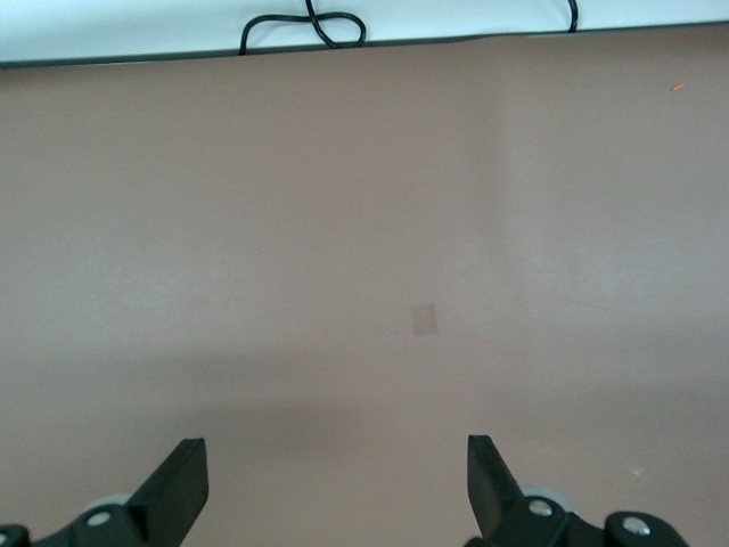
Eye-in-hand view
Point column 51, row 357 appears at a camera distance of 45 centimeters.
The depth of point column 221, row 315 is 44 centimeters.
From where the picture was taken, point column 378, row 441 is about 43 centimeters away.
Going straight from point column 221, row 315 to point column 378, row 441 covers 20 centimeters.
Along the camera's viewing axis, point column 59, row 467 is 44 centimeters out.
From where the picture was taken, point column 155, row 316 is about 45 centimeters away.
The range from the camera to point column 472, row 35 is 46 centimeters.
